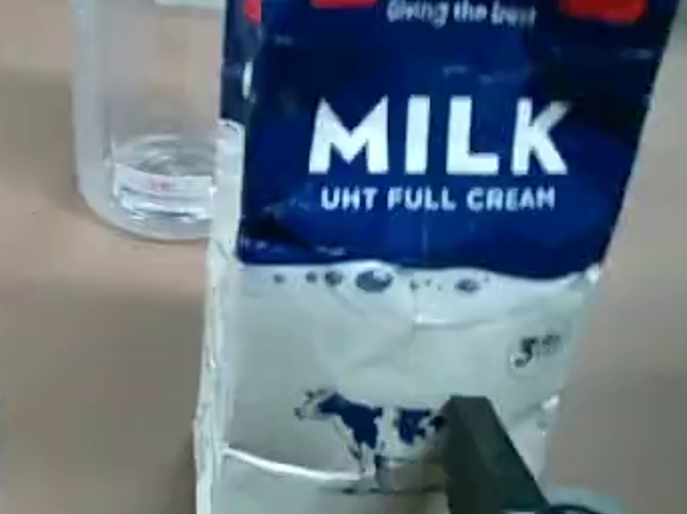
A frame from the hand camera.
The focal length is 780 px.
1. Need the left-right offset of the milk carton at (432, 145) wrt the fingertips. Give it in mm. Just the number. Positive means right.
+35
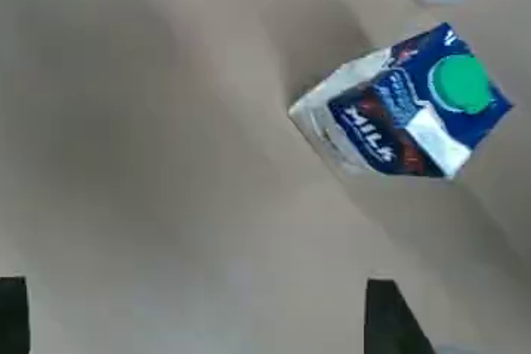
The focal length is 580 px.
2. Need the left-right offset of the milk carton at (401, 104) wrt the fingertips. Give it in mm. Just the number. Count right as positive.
+104
